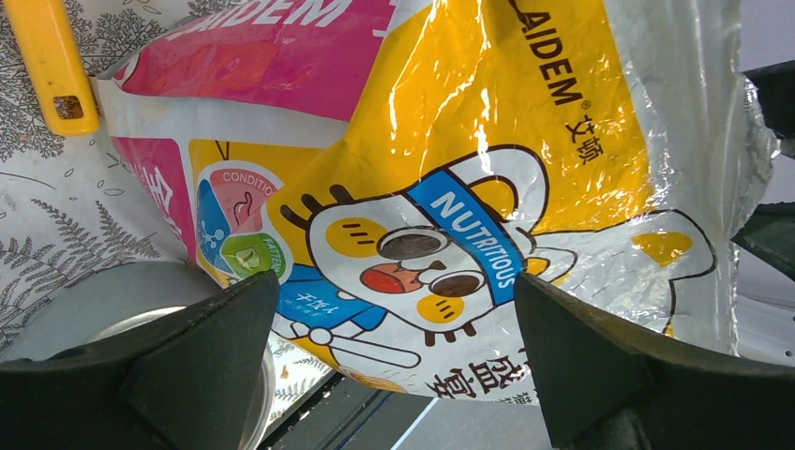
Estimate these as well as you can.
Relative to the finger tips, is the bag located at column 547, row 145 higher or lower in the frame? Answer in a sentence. The bag located at column 547, row 145 is higher in the frame.
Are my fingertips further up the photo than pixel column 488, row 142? No.
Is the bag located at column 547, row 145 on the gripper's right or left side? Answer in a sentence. The bag located at column 547, row 145 lies to the gripper's right.
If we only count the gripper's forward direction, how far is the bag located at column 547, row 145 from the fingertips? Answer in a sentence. Along where the gripper points, the separation between its tips and the bag located at column 547, row 145 is 1.3 cm.
